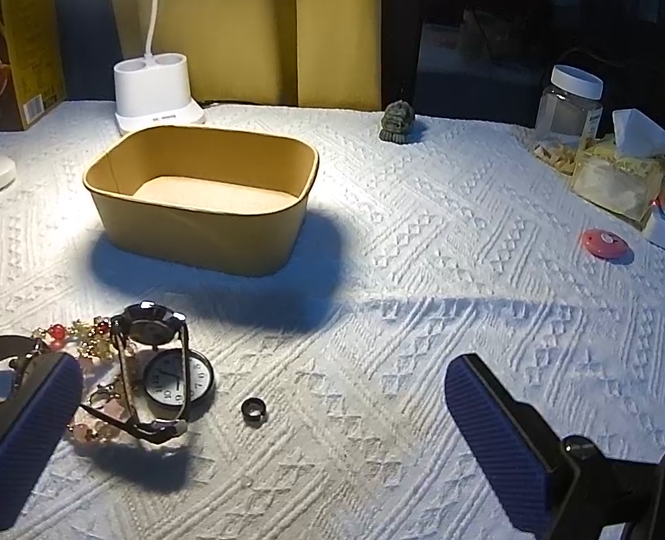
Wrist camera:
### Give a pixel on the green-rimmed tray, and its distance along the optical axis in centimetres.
I don't see a green-rimmed tray.

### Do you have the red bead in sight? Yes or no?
yes

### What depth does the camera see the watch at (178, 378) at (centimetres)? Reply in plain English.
Close to 22 centimetres.

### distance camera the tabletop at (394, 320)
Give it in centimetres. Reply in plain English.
About 27 centimetres from the camera.

